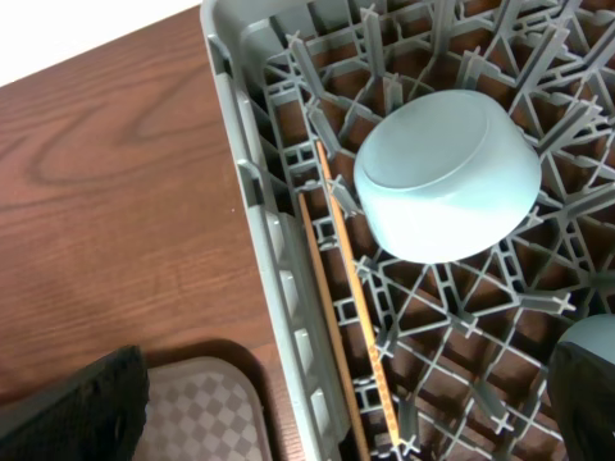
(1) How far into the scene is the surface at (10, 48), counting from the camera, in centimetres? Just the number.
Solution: 41.1
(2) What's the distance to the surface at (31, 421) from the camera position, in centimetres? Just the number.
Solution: 6.5
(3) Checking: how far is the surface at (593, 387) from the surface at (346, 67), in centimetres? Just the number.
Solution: 32.9
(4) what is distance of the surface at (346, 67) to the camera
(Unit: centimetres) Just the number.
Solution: 35.6
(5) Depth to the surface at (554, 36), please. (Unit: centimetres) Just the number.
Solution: 24.5
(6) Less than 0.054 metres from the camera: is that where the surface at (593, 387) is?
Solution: No
